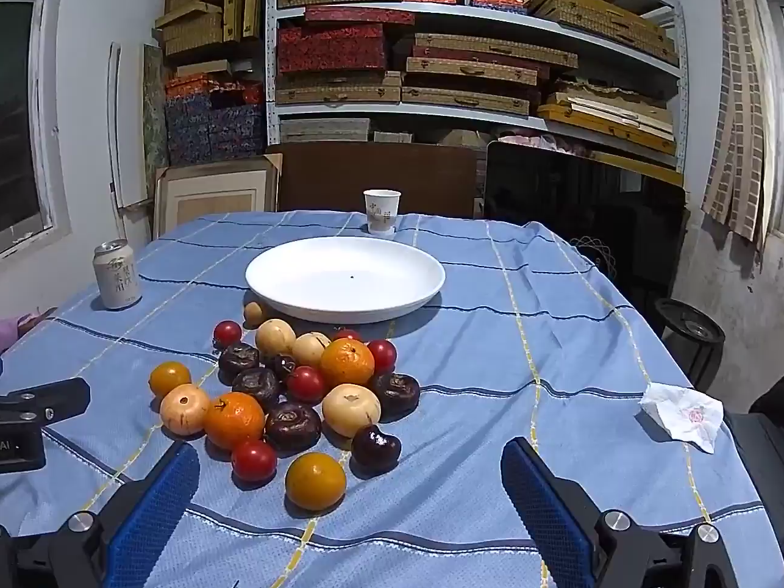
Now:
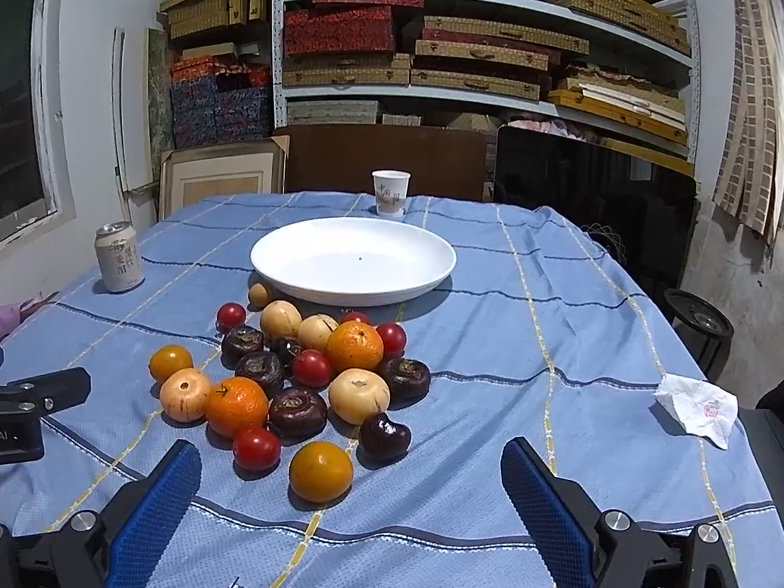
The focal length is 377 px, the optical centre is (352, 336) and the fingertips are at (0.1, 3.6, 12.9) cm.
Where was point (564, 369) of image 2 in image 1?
[550, 381]
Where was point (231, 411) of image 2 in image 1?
[229, 424]
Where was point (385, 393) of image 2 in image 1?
[376, 406]
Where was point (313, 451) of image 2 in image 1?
[308, 462]
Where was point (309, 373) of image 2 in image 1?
[303, 388]
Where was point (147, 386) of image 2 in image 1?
[147, 401]
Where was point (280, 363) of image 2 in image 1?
[275, 379]
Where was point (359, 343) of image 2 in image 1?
[351, 359]
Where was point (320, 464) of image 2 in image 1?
[314, 474]
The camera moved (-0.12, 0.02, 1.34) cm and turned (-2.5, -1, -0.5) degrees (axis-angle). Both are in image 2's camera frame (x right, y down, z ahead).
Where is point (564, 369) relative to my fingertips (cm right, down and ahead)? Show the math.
In image 1: (550, 381)
Lens distortion: too large to triangulate
Estimated depth ≈ 30.4 cm
Right of the camera ≈ 19.3 cm
Down from the camera ≈ 3.0 cm
From the fingertips = (right, down, depth) - fingertips = (19.3, 3.0, 30.4) - (0.1, 3.6, 12.9) = (19.2, -0.6, 17.5) cm
Would closing now pinch that exact spot? no
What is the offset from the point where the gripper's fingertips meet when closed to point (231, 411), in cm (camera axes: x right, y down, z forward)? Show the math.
In image 1: (229, 424)
Lens distortion: small
Without the rotation = (229, 424) rotated by (2.5, 1, 0.5) degrees = (237, 405)
Parallax in x = 237 - 231 = 6 px, too small to triangulate
Estimated depth ≈ 23.8 cm
Right of the camera ≈ -8.1 cm
Down from the camera ≈ 5.0 cm
From the fingertips = (right, down, depth) - fingertips = (-8.1, 5.0, 23.8) - (0.1, 3.6, 12.9) = (-8.2, 1.4, 10.9) cm
Would closing now pinch that exact spot? no
